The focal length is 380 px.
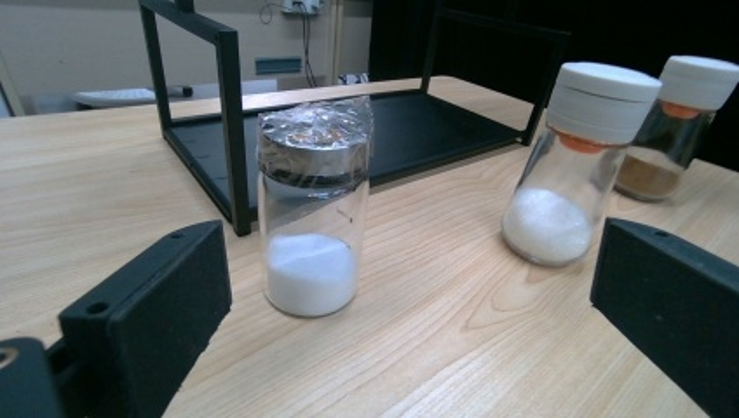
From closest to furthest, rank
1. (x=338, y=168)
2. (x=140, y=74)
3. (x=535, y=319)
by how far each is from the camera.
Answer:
(x=338, y=168)
(x=535, y=319)
(x=140, y=74)

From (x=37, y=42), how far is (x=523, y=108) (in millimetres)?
1463

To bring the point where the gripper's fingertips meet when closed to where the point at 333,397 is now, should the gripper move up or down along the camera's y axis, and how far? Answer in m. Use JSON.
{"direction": "down", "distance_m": 0.088}

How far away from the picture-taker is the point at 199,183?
357mm

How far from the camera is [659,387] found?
218mm

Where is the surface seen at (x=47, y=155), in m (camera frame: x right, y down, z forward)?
(-0.313, -0.052, 0.366)

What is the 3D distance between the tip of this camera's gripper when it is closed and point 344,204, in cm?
9.2

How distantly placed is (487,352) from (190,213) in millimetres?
253

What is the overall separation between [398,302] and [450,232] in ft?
0.33

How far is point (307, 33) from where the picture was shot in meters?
1.73

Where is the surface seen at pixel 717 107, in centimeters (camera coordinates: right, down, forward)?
(32.1, -9.5, 34.7)

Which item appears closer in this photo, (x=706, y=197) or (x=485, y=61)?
(x=706, y=197)

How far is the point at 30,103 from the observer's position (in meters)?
1.26

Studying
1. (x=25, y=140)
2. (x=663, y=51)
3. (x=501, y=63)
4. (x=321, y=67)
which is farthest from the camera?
(x=321, y=67)

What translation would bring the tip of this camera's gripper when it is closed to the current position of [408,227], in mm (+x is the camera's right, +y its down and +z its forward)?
(25, 8, 216)

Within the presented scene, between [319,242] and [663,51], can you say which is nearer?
[319,242]

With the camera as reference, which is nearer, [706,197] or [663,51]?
[706,197]

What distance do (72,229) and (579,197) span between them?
0.37 meters

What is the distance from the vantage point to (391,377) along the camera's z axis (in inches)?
8.06

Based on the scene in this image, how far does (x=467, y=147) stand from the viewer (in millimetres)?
454

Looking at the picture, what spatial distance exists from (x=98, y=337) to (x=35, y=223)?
1.025 feet

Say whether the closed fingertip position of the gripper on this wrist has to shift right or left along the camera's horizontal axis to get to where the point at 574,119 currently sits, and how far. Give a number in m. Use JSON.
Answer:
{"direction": "right", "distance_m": 0.118}

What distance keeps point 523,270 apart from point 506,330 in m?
0.07

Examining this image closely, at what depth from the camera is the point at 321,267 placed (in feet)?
0.71

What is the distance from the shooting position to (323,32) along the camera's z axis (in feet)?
5.79

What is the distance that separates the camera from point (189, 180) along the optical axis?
0.36m

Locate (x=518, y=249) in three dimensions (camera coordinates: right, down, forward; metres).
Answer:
(0.118, 0.032, 0.299)
